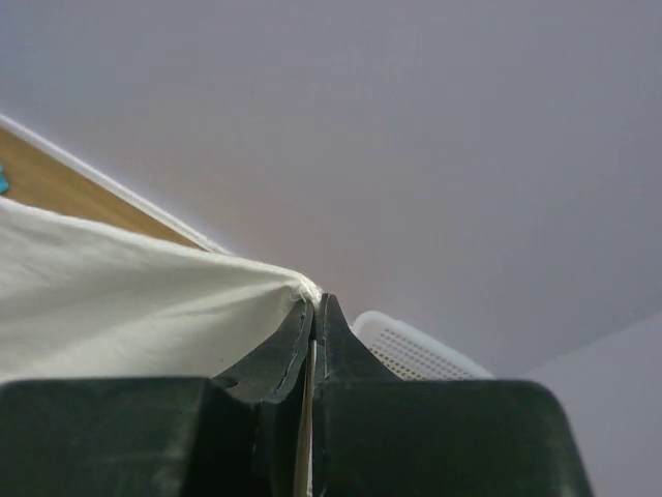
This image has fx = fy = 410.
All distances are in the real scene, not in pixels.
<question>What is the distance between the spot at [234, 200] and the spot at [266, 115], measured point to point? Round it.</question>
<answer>7 in</answer>
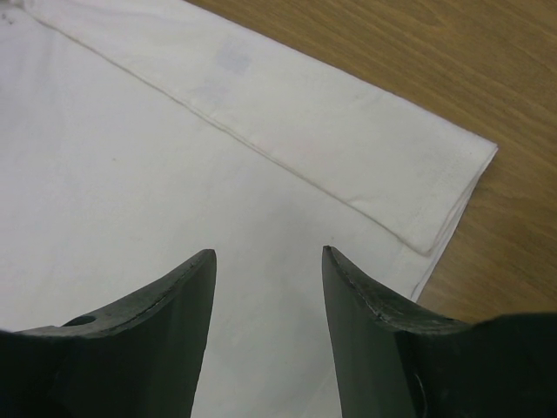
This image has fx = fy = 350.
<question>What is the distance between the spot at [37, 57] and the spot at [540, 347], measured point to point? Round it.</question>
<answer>15 in</answer>
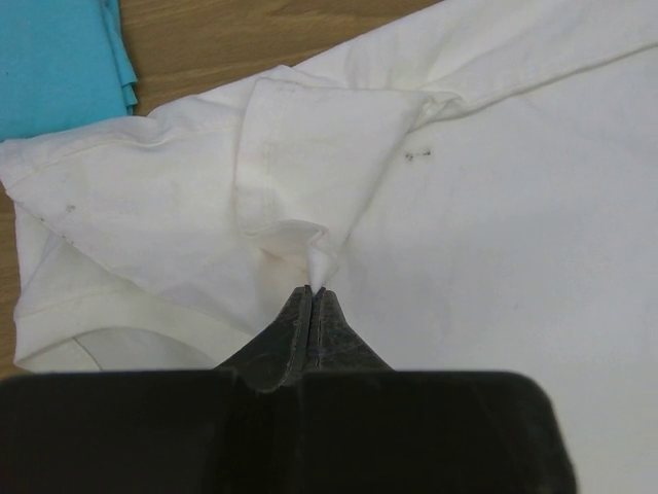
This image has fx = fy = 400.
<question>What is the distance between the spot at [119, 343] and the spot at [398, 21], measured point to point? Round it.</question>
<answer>10 in</answer>
